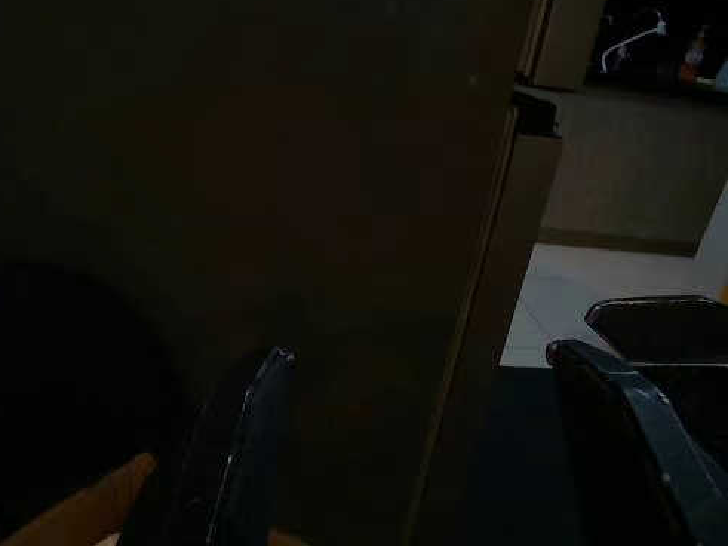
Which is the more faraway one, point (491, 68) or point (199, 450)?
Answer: point (491, 68)
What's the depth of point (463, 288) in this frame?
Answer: 0.603 meters
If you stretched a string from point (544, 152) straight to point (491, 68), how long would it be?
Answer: 0.095 meters
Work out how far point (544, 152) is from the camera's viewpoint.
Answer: 0.573 meters
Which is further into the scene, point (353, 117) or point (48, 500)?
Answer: point (353, 117)
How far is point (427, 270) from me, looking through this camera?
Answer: 0.590 meters
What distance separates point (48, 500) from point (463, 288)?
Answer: 0.396 meters
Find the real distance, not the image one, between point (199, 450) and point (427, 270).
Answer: 0.522 meters
